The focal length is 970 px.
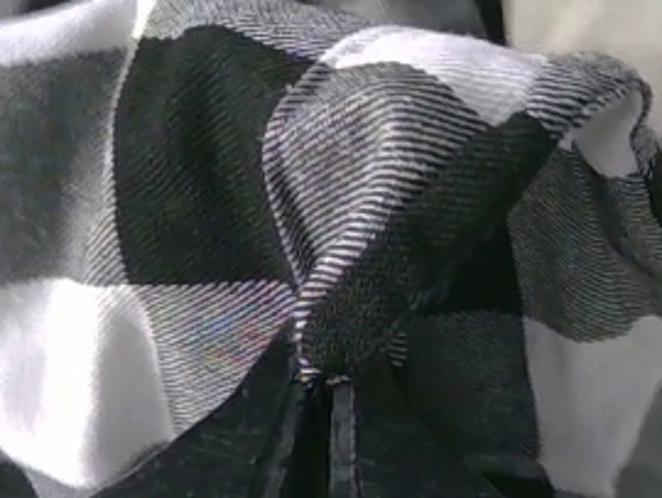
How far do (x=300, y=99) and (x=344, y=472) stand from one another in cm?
5.4

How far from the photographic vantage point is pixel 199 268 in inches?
5.51

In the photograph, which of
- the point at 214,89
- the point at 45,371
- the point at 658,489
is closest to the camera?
the point at 214,89

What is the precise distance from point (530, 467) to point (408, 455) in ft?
0.142

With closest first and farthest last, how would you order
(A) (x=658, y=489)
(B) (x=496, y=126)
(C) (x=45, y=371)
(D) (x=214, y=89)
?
(B) (x=496, y=126) < (D) (x=214, y=89) < (C) (x=45, y=371) < (A) (x=658, y=489)

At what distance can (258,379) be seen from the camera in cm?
11.5

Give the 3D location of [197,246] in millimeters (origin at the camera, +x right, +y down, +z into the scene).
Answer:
(-19, 0, 139)

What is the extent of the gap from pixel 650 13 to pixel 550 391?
15.1 cm

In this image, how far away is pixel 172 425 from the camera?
150 millimetres

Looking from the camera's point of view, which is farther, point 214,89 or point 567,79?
point 214,89

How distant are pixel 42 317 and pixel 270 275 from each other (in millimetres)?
43

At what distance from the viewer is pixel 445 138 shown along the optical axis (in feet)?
0.363

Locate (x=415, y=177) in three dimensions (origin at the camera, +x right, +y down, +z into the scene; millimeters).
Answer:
(10, -8, 111)

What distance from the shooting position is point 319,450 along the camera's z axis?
97 mm

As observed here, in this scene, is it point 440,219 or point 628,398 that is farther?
point 628,398

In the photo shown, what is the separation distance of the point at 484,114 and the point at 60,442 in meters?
0.089

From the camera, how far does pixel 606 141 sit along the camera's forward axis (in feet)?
0.400

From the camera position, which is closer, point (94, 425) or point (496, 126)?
point (496, 126)

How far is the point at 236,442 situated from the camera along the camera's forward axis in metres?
0.095

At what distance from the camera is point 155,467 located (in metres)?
0.090

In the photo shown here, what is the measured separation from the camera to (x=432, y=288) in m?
0.117

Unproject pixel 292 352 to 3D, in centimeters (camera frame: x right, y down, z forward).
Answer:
(-0.5, 1.3, 12.6)
